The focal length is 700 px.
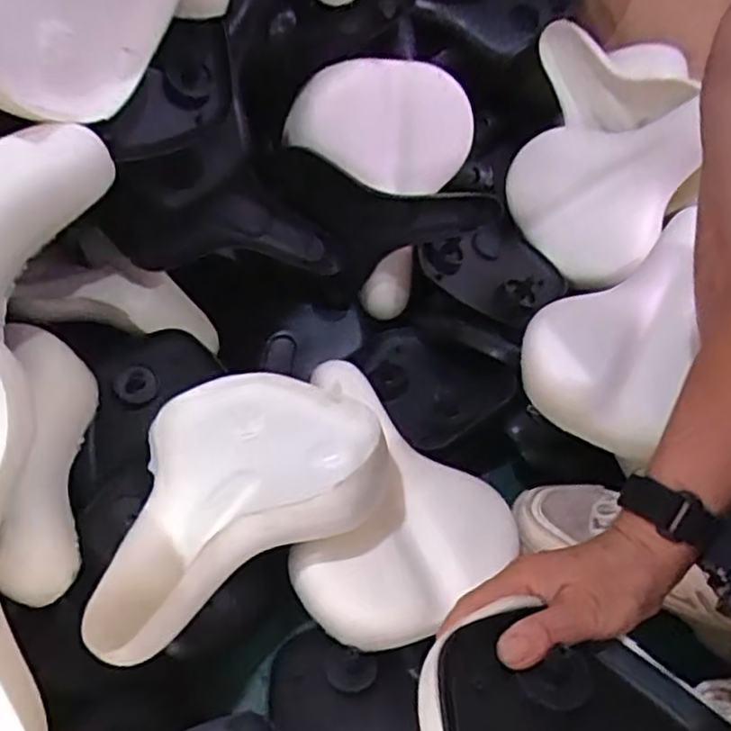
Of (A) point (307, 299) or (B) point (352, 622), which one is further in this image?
(A) point (307, 299)

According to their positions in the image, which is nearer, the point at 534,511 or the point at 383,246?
the point at 534,511

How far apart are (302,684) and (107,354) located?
339mm

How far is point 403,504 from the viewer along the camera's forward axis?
1.869ft

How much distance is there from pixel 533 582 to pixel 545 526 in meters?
0.192

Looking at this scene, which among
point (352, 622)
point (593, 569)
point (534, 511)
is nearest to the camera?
point (593, 569)

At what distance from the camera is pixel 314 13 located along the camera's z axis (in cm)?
63.2

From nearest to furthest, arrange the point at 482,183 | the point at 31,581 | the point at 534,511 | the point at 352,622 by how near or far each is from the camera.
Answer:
the point at 31,581, the point at 352,622, the point at 534,511, the point at 482,183

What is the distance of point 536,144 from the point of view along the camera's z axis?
78.0 centimetres

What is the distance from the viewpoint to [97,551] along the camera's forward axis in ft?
1.746

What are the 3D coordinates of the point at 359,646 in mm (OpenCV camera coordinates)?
(-4, 214, 531)

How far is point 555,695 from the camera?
0.357 m

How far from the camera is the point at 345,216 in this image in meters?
0.685

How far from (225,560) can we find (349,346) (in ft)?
1.005

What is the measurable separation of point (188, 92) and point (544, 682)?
503mm

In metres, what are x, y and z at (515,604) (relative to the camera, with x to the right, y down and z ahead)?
(0.084, 0.134, 0.392)

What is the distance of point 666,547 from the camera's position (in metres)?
0.393

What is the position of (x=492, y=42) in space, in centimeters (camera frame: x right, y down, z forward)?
(15.5, -39.4, 85.1)

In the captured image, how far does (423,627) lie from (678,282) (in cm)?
36.7

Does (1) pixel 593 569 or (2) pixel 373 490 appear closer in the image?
(1) pixel 593 569

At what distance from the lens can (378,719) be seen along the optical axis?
0.526 meters

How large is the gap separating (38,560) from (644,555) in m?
0.383

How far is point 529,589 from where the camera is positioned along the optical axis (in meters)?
0.401
